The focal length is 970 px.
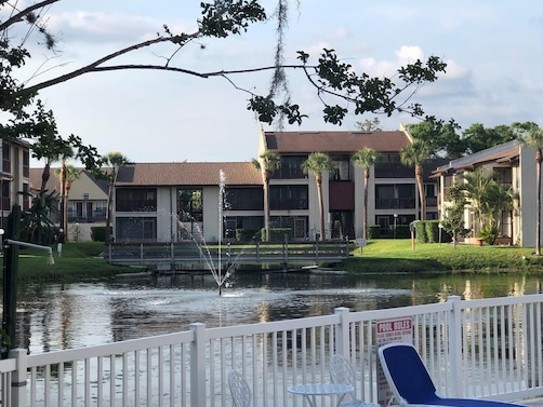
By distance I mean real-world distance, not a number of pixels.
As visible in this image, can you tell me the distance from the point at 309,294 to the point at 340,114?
92.1 feet

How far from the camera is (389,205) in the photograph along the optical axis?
7749 cm

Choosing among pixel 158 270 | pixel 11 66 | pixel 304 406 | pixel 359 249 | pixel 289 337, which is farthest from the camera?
pixel 359 249

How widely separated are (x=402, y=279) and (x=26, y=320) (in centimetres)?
2149

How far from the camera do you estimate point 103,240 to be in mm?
79672

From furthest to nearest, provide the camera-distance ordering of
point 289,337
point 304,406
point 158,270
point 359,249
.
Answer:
point 359,249 > point 158,270 > point 289,337 > point 304,406

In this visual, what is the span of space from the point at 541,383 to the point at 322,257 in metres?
42.3

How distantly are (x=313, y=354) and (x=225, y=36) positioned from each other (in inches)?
131

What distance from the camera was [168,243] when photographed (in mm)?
62419

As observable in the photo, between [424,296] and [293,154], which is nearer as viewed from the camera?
[424,296]

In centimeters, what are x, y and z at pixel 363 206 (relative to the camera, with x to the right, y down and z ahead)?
(728, 26, 7605)

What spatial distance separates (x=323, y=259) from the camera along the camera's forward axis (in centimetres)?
5216

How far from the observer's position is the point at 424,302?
32068mm

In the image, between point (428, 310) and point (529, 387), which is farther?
point (529, 387)

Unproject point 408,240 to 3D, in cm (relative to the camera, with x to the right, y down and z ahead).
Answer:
(977, 263, 6896)

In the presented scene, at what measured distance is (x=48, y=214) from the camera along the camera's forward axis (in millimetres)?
71258

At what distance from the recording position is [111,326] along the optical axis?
2672 cm

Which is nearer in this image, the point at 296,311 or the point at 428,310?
the point at 428,310

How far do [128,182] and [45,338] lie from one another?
55040mm

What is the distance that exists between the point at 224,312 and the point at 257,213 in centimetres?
4832

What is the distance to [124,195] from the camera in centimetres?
7963

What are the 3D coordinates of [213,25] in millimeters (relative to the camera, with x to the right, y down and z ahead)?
(-564, -1741, 9435)

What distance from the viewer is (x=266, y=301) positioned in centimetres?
3429
